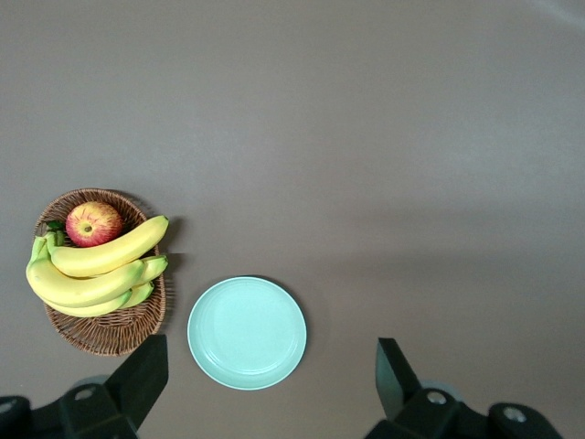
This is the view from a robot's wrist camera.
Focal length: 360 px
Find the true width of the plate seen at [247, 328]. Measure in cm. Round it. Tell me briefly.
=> The estimated width of the plate seen at [247, 328] is 20 centimetres.
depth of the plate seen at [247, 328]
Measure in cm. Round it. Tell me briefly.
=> From the lens, the plate seen at [247, 328] is about 61 centimetres away.
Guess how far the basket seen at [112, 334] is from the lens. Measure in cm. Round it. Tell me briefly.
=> From the viewpoint of this photo, the basket seen at [112, 334] is 60 centimetres away.
